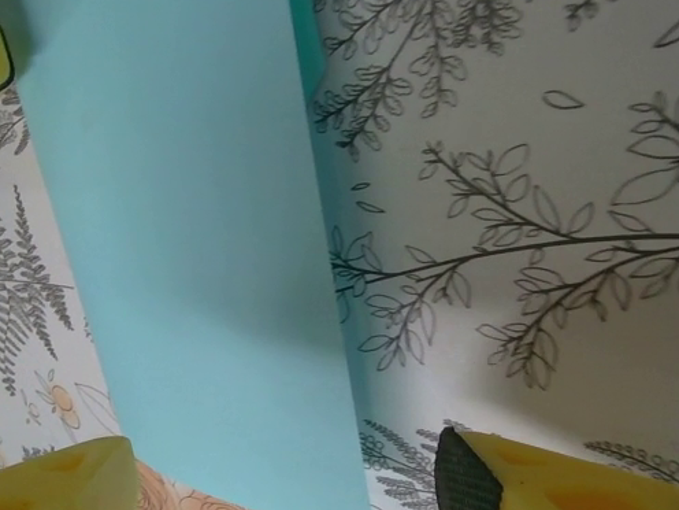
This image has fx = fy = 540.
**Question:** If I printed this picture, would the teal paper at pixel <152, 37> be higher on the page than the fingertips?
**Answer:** Yes.

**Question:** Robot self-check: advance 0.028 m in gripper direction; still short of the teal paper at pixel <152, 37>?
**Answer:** Yes.

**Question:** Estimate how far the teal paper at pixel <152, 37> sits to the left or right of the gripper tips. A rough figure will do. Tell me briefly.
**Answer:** Looks like 0.03 m to the left.

